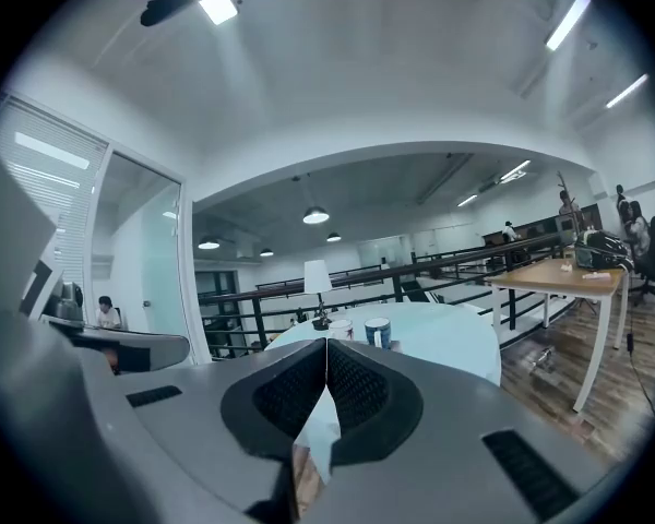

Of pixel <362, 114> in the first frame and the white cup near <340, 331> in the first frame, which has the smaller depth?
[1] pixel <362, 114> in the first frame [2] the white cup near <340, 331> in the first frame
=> [2] the white cup near <340, 331> in the first frame
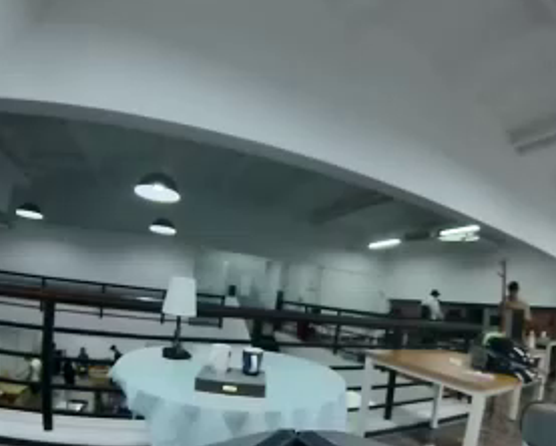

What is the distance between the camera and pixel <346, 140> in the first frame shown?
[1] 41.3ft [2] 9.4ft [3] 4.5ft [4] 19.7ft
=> [3] 4.5ft
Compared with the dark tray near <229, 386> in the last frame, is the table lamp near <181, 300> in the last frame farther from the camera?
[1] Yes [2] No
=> [1] Yes
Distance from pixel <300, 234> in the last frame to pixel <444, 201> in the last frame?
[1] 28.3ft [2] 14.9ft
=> [2] 14.9ft
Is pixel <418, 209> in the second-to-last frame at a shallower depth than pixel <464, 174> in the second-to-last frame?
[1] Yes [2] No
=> [2] No
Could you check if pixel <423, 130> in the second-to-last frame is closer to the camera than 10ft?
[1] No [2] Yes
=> [2] Yes
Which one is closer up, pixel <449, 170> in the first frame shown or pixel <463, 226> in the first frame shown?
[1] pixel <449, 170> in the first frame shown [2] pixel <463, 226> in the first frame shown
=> [1] pixel <449, 170> in the first frame shown
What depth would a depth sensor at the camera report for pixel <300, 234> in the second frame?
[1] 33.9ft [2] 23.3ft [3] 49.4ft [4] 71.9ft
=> [2] 23.3ft
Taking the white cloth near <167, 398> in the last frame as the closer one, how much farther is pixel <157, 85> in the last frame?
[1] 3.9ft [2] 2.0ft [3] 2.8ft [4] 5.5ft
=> [1] 3.9ft
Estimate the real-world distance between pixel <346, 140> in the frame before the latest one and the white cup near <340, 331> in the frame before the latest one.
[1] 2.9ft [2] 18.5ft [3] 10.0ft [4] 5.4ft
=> [4] 5.4ft
